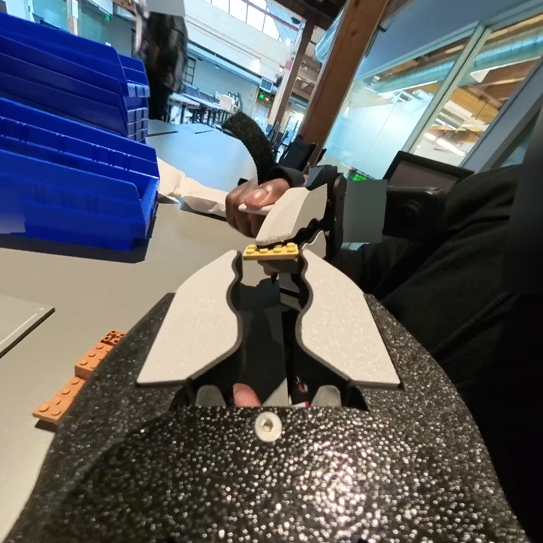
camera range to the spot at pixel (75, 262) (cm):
27.2
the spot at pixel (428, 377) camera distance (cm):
6.3
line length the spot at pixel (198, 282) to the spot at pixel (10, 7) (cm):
780.6
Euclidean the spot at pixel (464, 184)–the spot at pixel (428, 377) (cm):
35.3
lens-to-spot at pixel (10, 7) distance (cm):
411.8
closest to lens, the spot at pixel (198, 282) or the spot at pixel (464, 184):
spot at pixel (198, 282)
